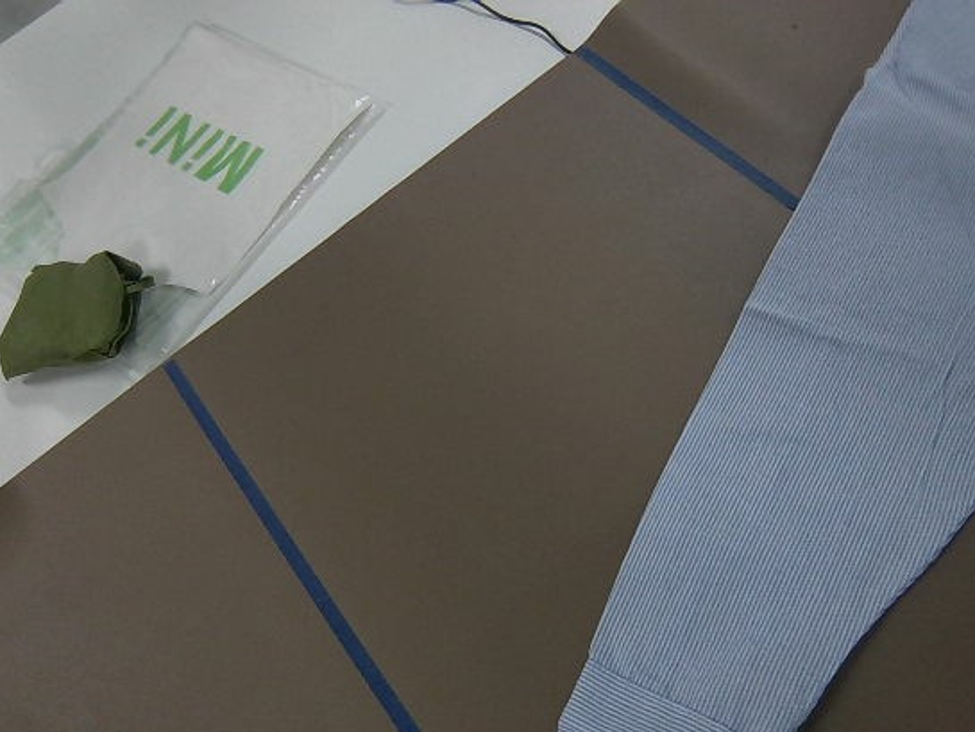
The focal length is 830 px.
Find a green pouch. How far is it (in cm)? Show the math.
Location: (70, 314)
Edge pixels: (4, 326), (141, 297)
Span in pixels = √((141 − 4)² + (326 − 297)²) = 140 px
Actual span ≈ 12.6 cm
Distance from the camera = focal length × actual span ÷ span in pixels = 830 × 12.6 ÷ 140 = 74.7 cm
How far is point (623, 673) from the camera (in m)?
0.457
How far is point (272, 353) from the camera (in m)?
0.600
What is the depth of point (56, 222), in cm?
85.1
